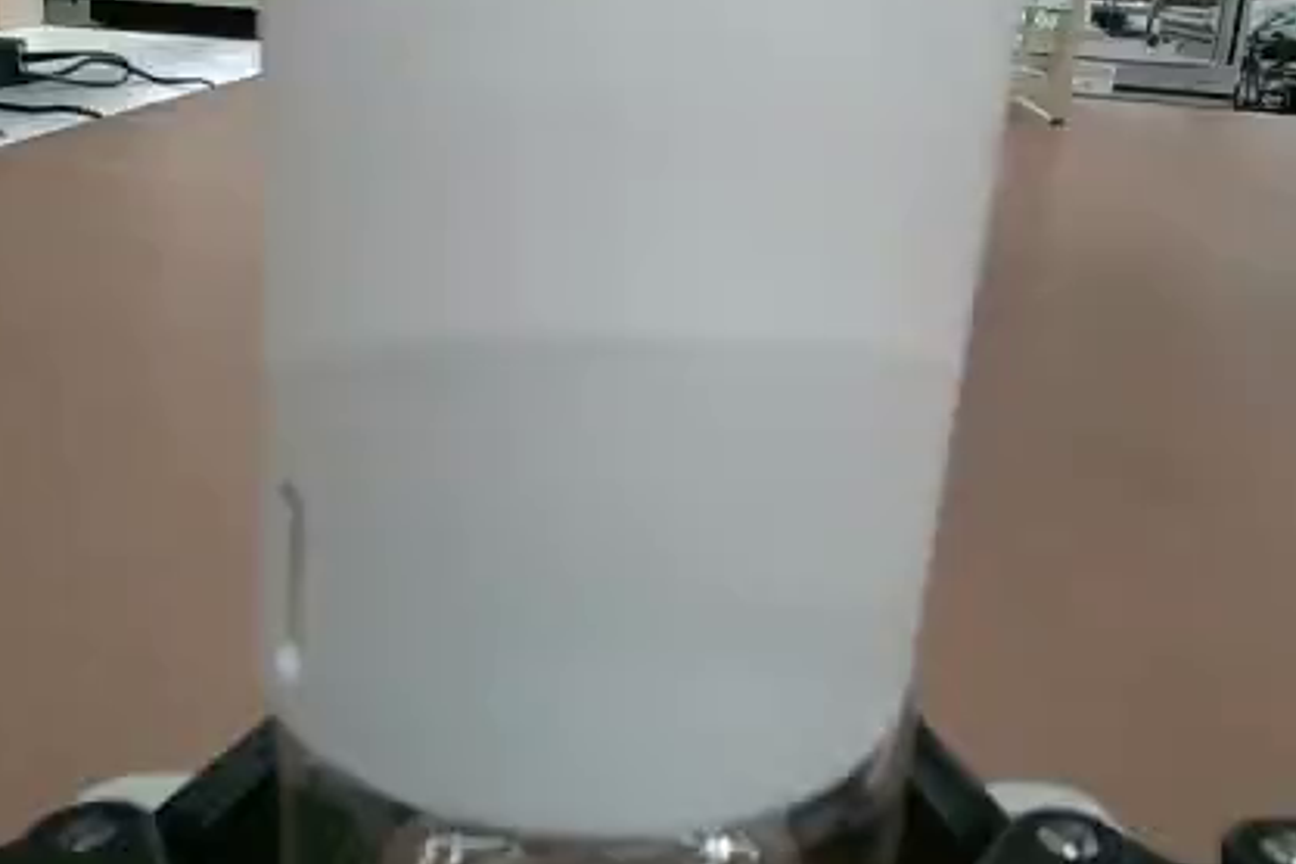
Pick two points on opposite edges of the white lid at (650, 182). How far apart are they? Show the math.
Real span ≈ 5.6 cm
Edge pixels: (267, 179), (988, 186)
Span in pixels = √((988 - 267)² + (186 - 179)²) = 721 px
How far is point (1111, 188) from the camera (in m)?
0.779
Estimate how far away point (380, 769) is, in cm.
9.8
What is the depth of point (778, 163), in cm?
8.2
